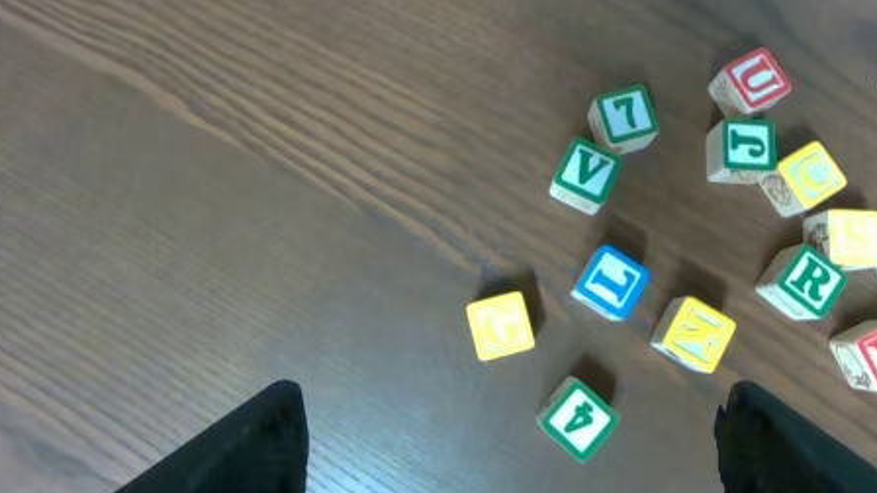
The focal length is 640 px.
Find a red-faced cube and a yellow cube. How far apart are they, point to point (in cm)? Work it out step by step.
Red-faced cube: at (876, 349), depth: about 33.2 cm
Yellow cube: at (500, 327), depth: about 33.0 cm
Gap across the image: about 19.8 cm
Depth gap = 33.2 - 33.0 = 0.2 cm
Distance = sqrt(gap across the image^2 + depth gap^2) = sqrt(19.8^2 + 0.2^2) = 19.8 cm
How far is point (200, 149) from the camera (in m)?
0.379
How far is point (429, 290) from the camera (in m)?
0.363
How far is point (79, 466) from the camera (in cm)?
33.9
